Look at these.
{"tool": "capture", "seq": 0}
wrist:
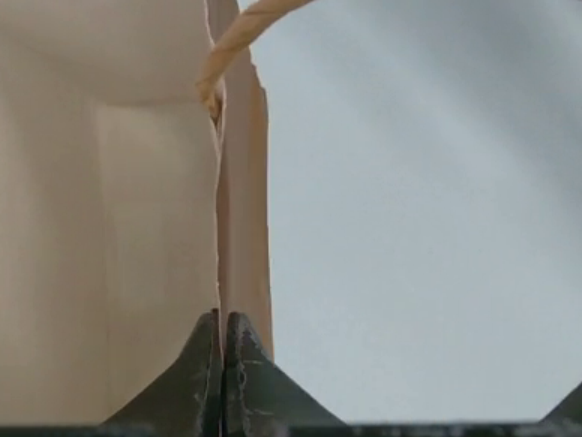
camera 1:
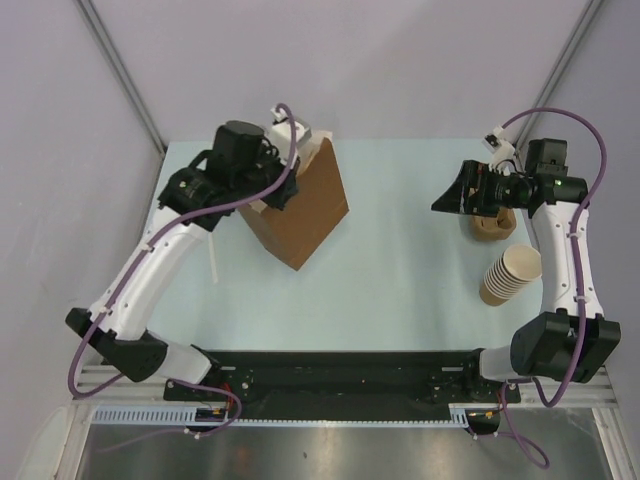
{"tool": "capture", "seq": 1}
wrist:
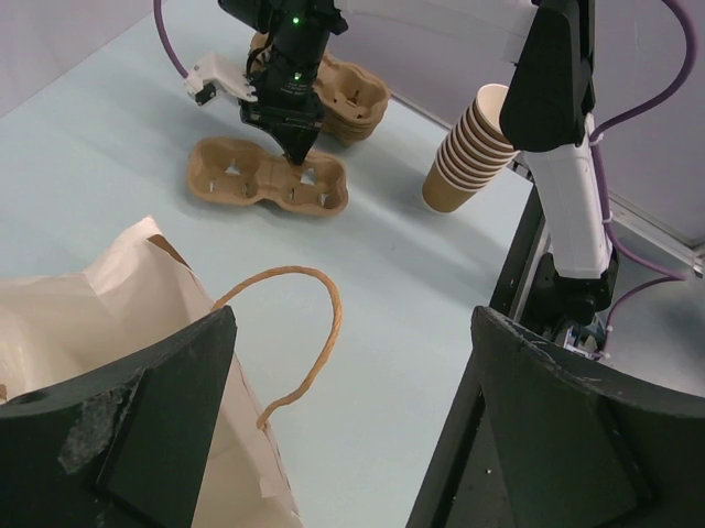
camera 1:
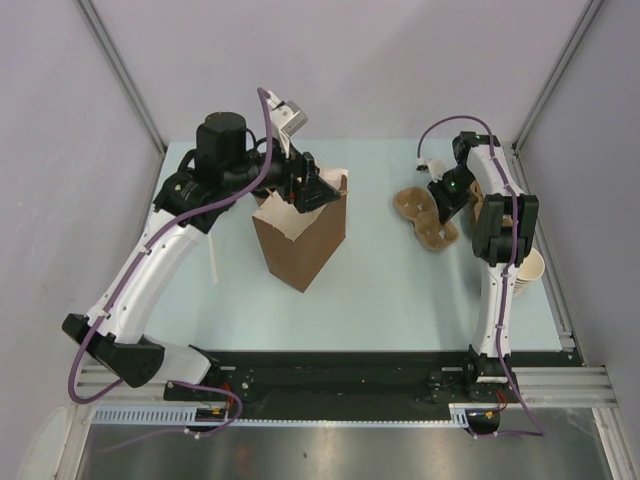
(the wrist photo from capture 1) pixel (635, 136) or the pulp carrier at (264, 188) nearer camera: the pulp carrier at (264, 188)
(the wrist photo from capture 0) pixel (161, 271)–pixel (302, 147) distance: 19.9 cm
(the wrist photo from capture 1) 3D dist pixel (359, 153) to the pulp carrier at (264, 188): 18.6 cm
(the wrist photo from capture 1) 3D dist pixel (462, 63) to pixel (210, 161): 45.1 cm
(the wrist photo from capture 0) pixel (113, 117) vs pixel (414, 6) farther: pixel (414, 6)
